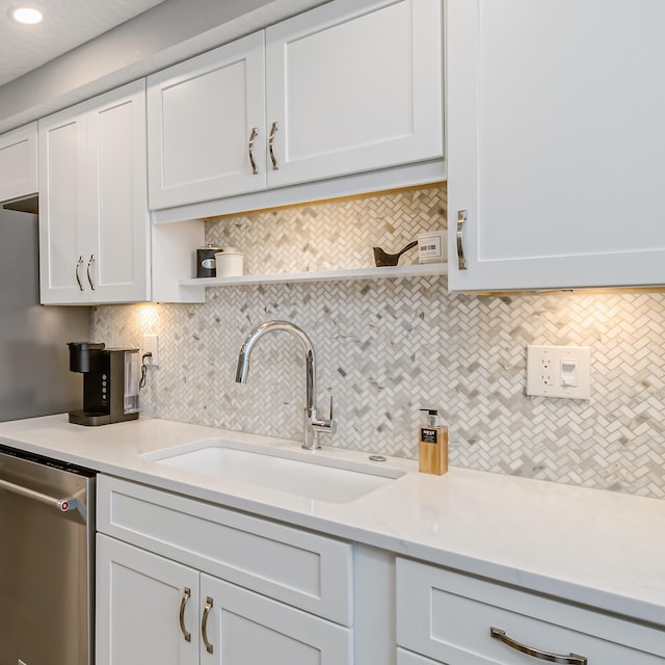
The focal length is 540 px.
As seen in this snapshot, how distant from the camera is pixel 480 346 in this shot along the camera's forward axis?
1.54m

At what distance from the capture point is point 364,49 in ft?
4.71

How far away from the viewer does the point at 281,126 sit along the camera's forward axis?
1.60 m

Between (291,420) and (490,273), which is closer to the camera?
(490,273)

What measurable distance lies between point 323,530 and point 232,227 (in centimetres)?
137

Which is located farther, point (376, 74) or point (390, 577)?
point (376, 74)

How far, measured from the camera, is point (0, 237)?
2.33 m

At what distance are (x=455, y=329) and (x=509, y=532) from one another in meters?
0.65

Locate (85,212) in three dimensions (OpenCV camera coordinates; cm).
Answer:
(-101, -49, 222)

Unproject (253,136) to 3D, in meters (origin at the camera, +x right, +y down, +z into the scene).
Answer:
(-0.24, -0.60, 1.66)

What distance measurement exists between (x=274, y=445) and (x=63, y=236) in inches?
52.2

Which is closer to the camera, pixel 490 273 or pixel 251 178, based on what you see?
pixel 490 273

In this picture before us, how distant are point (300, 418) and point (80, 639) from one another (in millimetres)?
966

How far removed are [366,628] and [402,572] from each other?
0.17 metres

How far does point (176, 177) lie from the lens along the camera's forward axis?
190 centimetres

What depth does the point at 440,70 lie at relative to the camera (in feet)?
4.26

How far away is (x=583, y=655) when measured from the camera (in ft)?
2.83

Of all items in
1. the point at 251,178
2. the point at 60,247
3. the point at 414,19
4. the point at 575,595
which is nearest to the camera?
the point at 575,595

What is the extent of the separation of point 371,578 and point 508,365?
2.29 feet

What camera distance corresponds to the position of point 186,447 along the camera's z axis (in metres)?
1.89

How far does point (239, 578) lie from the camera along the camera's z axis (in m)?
1.29

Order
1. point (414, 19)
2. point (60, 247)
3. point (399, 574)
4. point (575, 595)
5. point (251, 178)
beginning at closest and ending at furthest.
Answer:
point (575, 595), point (399, 574), point (414, 19), point (251, 178), point (60, 247)

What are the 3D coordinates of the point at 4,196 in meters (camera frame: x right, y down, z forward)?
(-1.54, -0.64, 2.55)
